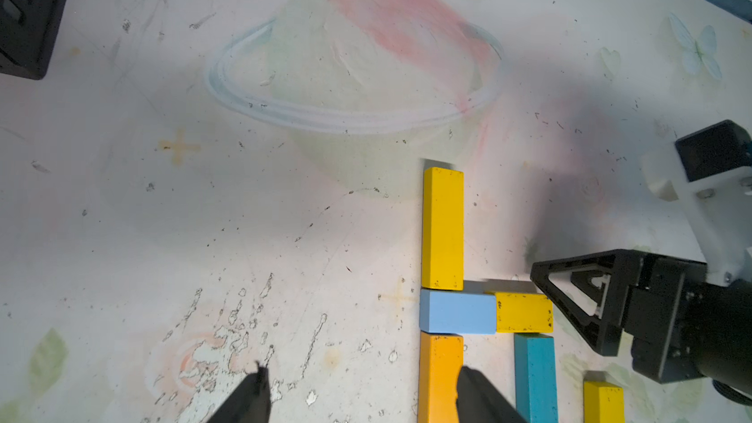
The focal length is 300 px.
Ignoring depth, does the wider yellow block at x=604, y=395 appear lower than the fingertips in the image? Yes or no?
yes
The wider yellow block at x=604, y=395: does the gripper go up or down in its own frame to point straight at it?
down
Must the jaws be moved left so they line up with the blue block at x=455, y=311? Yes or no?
no
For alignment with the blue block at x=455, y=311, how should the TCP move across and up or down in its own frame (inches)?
right 2.7in and down 3.3in
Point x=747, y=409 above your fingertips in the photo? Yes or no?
no
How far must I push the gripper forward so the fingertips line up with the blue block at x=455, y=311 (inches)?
approx. 4.2in
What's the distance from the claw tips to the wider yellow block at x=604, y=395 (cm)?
approx. 28.9cm
